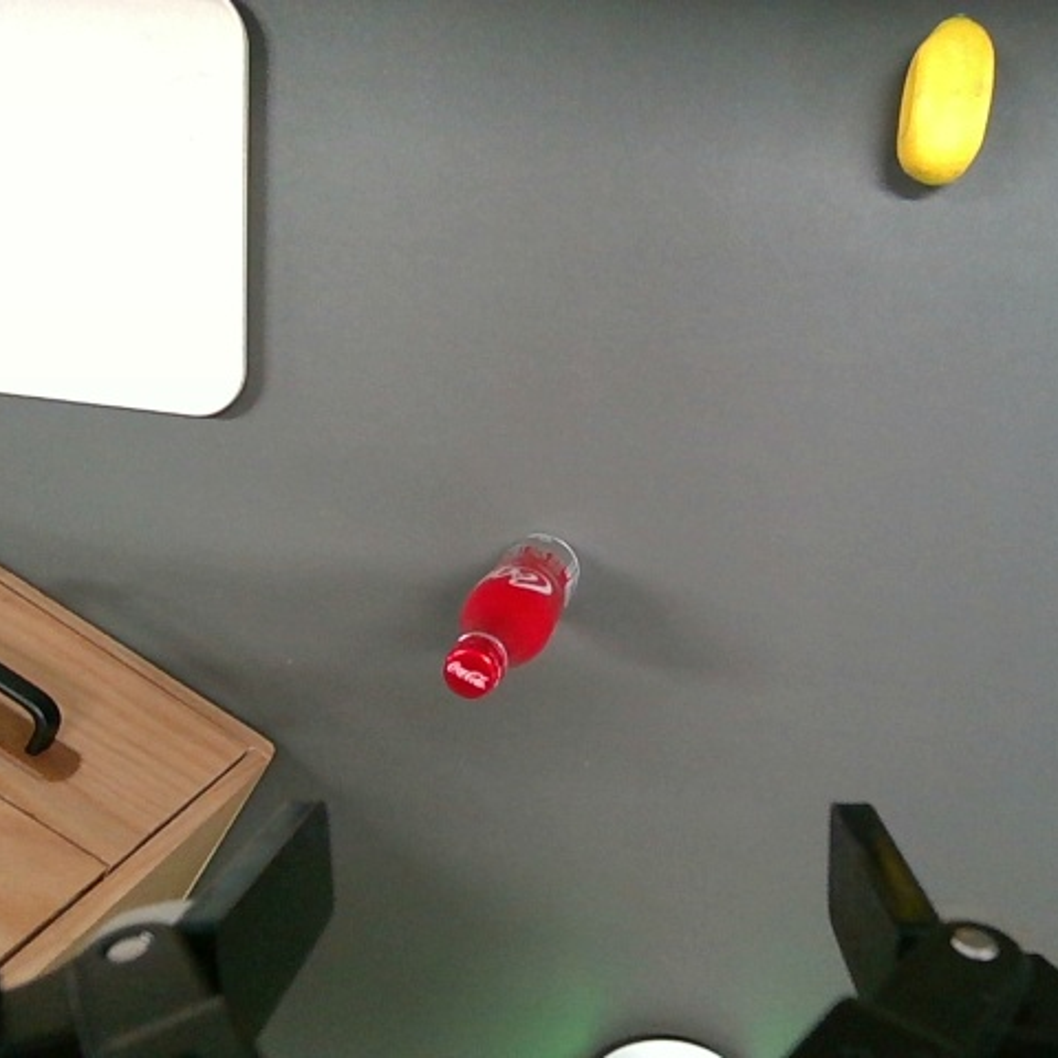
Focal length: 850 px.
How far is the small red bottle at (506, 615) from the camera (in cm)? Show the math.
Real size: about 5.3 cm
Edge pixels: (470, 596), (550, 638)
Apparent size = sqrt((550 - 470)^2 + (638 - 596)^2) = 90 px
Distance from the camera = focal length * real size / apparent size = 850 * 5.3 / 90 = 50.1 cm
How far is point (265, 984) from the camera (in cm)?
11.8
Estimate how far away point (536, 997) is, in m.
0.67
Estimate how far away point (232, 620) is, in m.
0.62
